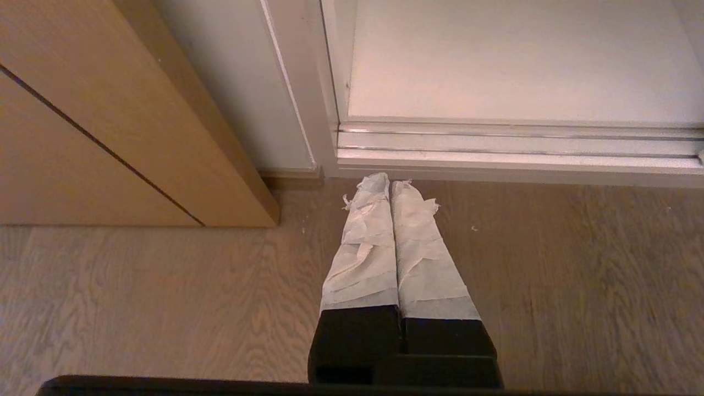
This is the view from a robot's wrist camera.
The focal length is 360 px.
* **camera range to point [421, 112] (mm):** 770
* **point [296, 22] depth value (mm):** 431
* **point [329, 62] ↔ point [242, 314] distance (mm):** 499
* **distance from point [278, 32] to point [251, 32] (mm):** 32
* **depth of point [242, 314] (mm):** 698
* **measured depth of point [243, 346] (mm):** 673
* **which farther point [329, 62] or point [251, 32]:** point [329, 62]
